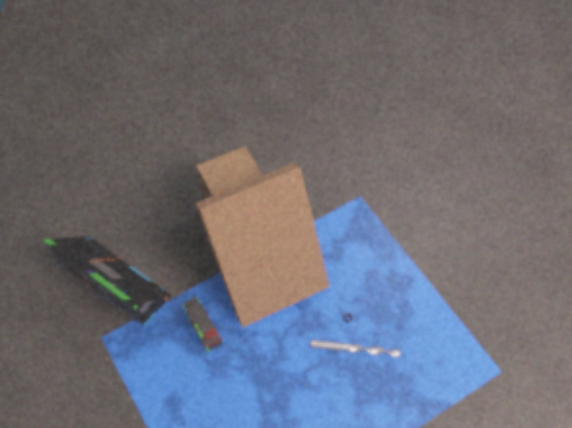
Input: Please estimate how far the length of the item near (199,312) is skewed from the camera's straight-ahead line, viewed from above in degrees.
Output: 34°.
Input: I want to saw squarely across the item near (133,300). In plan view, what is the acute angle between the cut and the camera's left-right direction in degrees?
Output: 57°.
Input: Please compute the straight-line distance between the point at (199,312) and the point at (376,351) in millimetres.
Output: 193 mm.
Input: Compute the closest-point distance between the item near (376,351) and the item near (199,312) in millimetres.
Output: 94 mm.
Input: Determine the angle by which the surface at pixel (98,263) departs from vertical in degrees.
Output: 39°.
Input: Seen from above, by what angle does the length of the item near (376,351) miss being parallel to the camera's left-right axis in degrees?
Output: 6°.
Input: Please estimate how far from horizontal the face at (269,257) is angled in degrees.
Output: 55°.
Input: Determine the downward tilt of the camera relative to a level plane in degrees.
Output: 59°.
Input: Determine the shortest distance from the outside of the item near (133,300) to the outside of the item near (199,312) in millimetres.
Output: 23 mm.
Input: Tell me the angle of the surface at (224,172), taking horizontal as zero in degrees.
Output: 0°.
